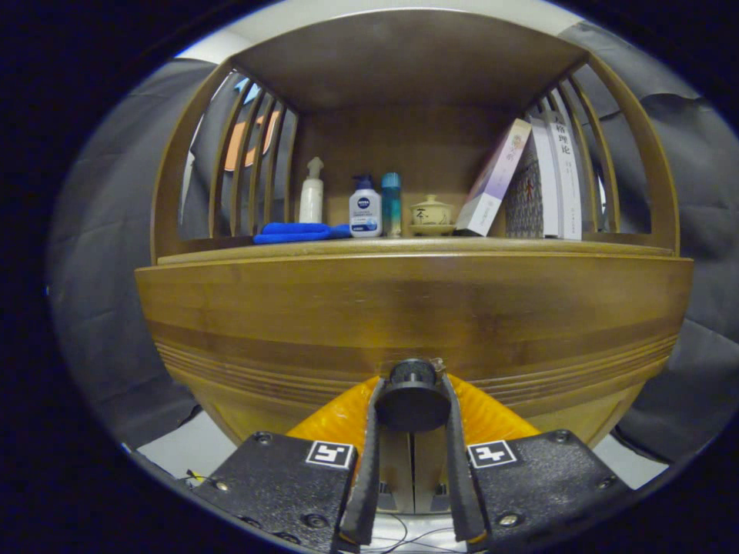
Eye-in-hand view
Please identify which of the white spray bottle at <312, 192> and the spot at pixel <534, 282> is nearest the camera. the spot at pixel <534, 282>
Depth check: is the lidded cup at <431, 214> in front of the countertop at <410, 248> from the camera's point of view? no
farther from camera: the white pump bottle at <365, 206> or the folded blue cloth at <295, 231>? the white pump bottle
